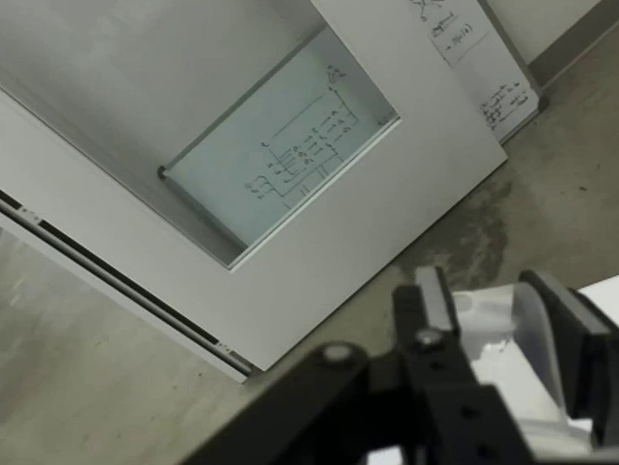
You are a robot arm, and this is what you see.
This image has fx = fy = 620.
(1) The surface at (450, 434) and the surface at (404, 146): which is further from the camera?
Solution: The surface at (404, 146).
(2) What is the distance between the camera and the surface at (411, 229), in centimeters?
Solution: 177 centimetres.
(3) What distance is the surface at (338, 180) from the camera at, in centimeters?
Solution: 165 centimetres.
(4) Estimate how far the surface at (411, 229) lies from the surface at (338, 180) in the physical scene. Give it in centimeters.
Solution: 28 centimetres.
(5) From the camera, how far is the surface at (295, 216), in centimeters?
Solution: 167 centimetres.
(6) Compute the norm of the vector from the surface at (450, 434) to the surface at (572, 117). Give it in centimeters.
Solution: 171 centimetres.
